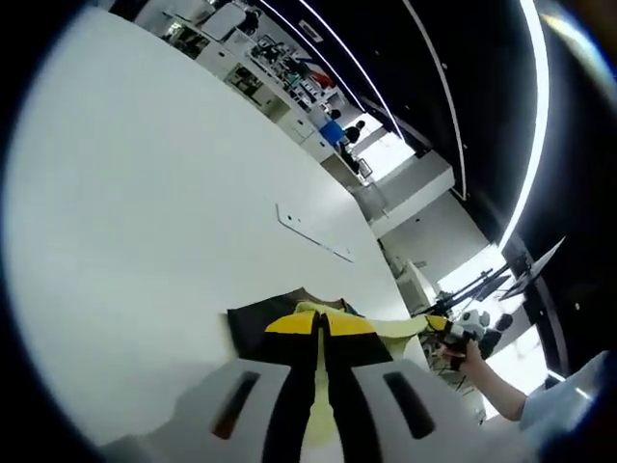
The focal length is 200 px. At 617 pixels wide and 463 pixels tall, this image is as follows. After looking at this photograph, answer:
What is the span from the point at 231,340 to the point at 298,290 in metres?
0.140

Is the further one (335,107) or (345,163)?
(335,107)

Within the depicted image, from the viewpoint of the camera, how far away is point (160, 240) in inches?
6.18

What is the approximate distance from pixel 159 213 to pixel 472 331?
60.8cm

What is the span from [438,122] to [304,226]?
429.4cm

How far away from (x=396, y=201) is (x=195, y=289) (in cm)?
457.9

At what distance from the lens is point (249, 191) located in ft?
1.137

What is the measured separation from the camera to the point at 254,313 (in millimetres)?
203

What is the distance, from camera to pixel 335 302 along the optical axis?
1.188 ft

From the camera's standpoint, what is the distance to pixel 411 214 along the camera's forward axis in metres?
4.588

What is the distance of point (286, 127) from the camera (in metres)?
2.052

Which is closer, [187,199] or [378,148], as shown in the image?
[187,199]

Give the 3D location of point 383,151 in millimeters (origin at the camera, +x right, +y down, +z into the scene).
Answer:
(1988, -2276, 5695)

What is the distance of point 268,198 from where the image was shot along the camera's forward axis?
1.282 ft

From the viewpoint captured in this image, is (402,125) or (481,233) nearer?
(481,233)

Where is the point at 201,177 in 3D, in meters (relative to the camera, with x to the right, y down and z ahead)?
(-0.171, -0.073, 0.259)

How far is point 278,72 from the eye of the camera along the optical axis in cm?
446.0

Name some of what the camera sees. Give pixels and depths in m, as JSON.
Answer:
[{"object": "garment", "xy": [252, 323], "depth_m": 0.191}, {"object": "white table", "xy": [145, 193], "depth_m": 0.161}]
